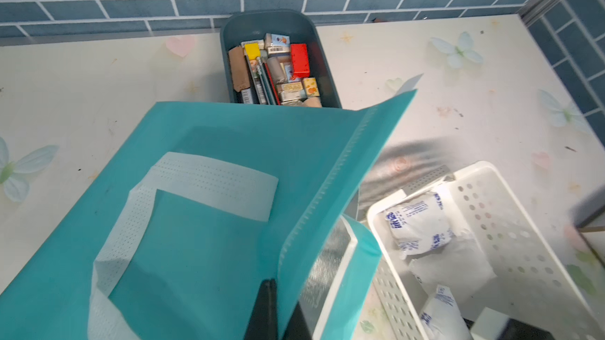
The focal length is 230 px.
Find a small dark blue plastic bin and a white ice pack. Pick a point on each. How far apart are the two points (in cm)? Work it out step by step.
Small dark blue plastic bin: pixel (247, 26), depth ≈ 42.5 cm
White ice pack: pixel (418, 222), depth ≈ 34.7 cm
Offset across the image ≈ 40.4 cm
Depth offset = 42.5 - 34.7 = 7.8 cm
Distance = √(offset across the image² + depth offset²) = √(40.4² + 7.8²) = 41.1 cm
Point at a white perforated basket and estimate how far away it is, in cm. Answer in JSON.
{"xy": [533, 290], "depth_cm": 31.2}
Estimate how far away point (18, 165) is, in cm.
35.3
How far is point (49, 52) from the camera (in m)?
0.421
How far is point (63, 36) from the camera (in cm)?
44.6
